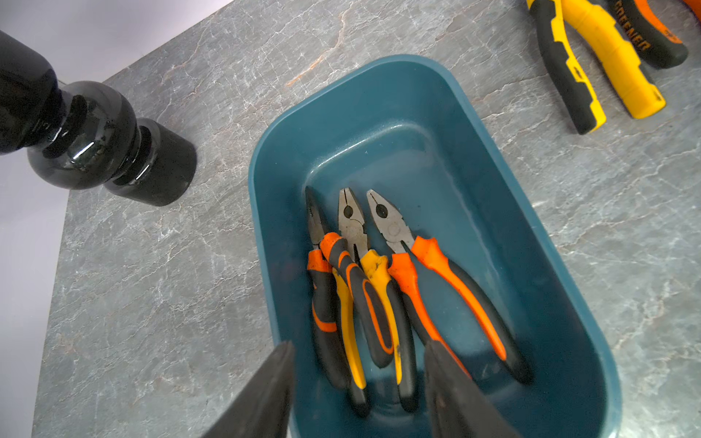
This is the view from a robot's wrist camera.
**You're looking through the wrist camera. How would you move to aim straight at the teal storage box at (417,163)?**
Right 2.3 in, up 1.1 in.

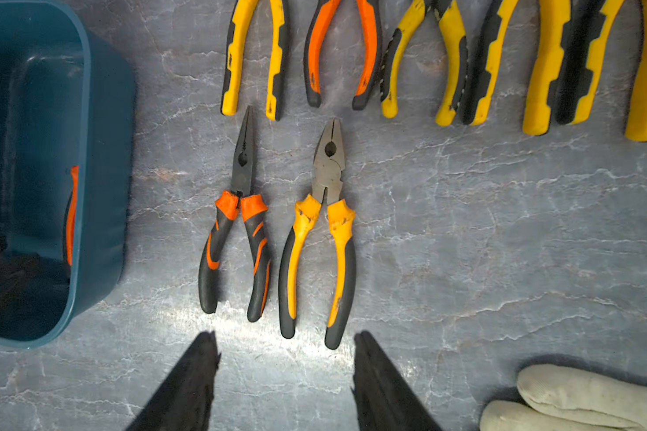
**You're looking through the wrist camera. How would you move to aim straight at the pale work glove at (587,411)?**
Right 8.1 in, down 5.2 in.

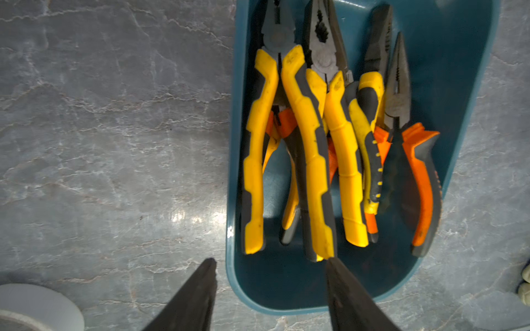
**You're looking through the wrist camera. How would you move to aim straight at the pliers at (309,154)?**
Right 1.1 in, up 1.5 in.

